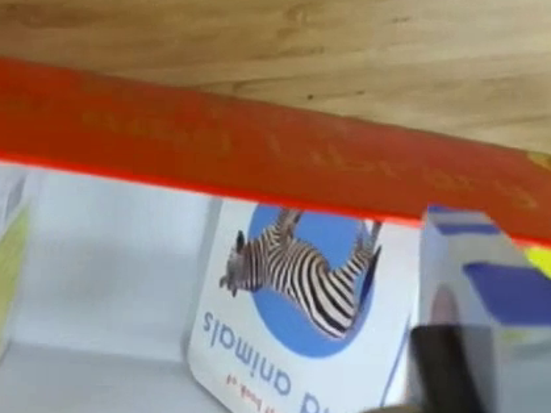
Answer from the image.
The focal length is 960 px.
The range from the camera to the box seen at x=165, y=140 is 266 millimetres.
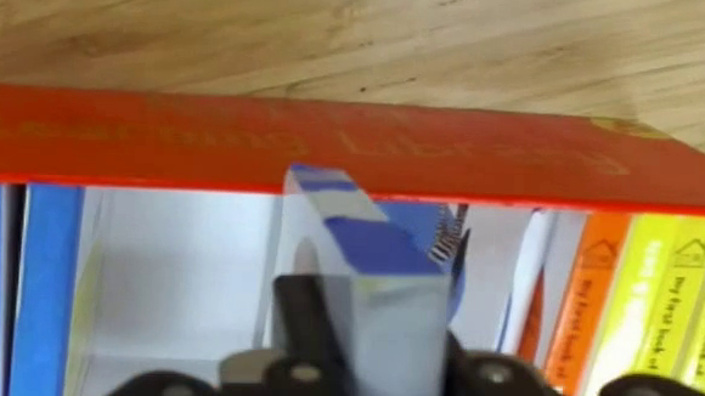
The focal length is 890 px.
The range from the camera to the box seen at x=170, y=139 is 246 millimetres.
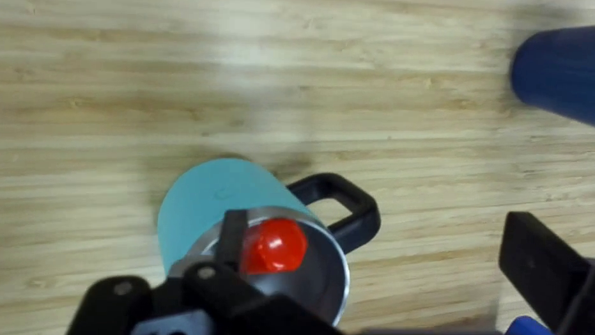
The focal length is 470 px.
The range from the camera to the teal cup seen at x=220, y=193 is 255 millimetres.
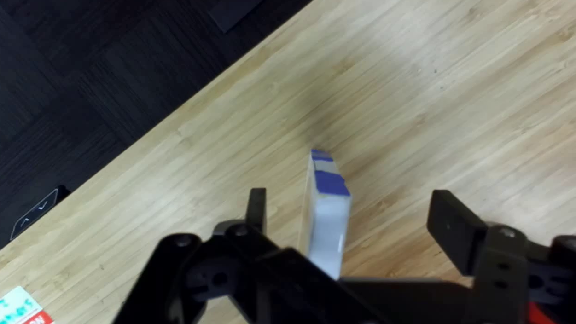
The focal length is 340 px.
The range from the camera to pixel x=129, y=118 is 1051 millimetres.
